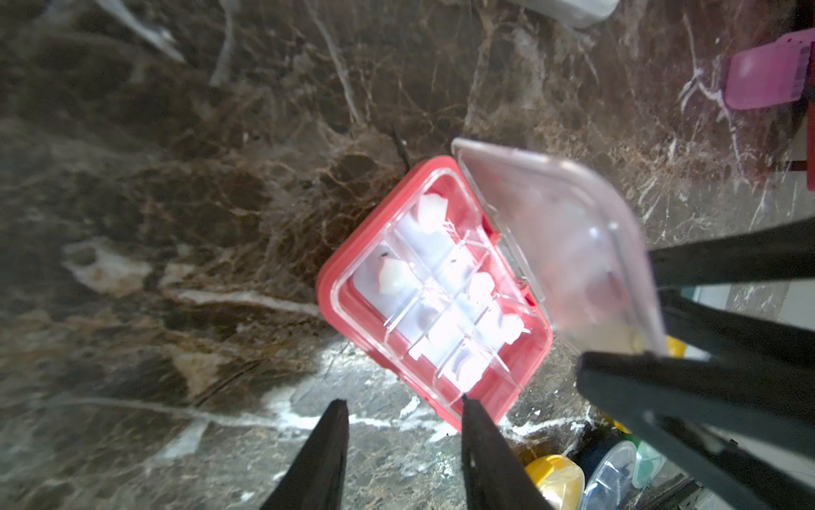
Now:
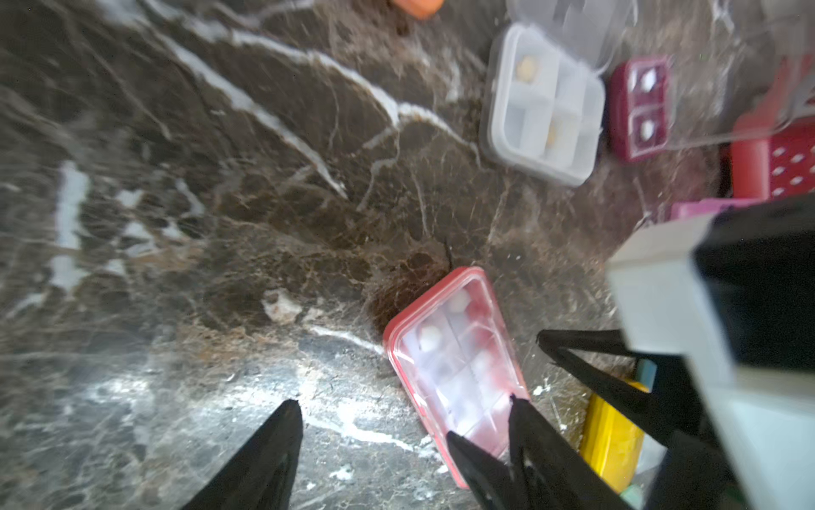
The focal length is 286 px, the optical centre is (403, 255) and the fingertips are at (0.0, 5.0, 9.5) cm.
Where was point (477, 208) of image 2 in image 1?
[441, 71]
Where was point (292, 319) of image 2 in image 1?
[138, 286]
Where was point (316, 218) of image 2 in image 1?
[127, 103]
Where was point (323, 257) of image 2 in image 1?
[166, 175]
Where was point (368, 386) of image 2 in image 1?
[304, 361]
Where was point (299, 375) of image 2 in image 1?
[181, 365]
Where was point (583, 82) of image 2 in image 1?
out of view
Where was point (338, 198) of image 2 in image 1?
[164, 62]
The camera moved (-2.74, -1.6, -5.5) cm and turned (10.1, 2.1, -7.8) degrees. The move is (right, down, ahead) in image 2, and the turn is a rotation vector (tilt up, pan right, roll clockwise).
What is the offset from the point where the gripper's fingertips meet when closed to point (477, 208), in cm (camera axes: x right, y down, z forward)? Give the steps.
Same point in image 1: (441, 71)
Lens distortion: small
Without the rotation = (441, 71) rotated by (-10.1, -2.1, 7.8) degrees = (447, 142)
Shift in y = 142 - 208 = -66 px
Pixels from centre = 142 - 255 = -113 px
Depth = (focal length × move down - pixels from centre × move ahead) / shift = (286 × (-1.6) - (-113) × (-5.5)) / (-66) = (-457.6 - 621.5) / (-66) = -1079.1 / (-66) = 16.3 cm
Right of the camera ≈ 4.2 cm
Down from the camera ≈ -2.5 cm
From the fingertips = (right, down, depth) - fingertips = (4.2, -2.5, 16.3) - (0.0, 5.0, 9.5) = (4.2, -7.5, 6.8) cm
Would the fingertips close on that exact spot? no
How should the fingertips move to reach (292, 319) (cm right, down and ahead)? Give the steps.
Same point in image 1: (138, 286)
Lens distortion: small
Without the rotation = (138, 286) rotated by (-10.1, -2.1, 7.8) degrees = (105, 301)
Shift in x = 105 - 292 = -187 px
Pixels from centre = 105 - 403 = -298 px
Depth = (focal length × move right - pixels from centre × move ahead) / shift = (286 × (-2.74) - (-298) × (-5.5)) / (-187) = (-783.64 - 1639) / (-187) = -2422.64 / (-187) = 13.0 cm
Right of the camera ≈ -5.0 cm
Down from the camera ≈ 2.7 cm
From the fingertips = (right, down, depth) - fingertips = (-5.0, 2.7, 13.0) - (0.0, 5.0, 9.5) = (-5.0, -2.3, 3.5) cm
Would the fingertips close on that exact spot? no
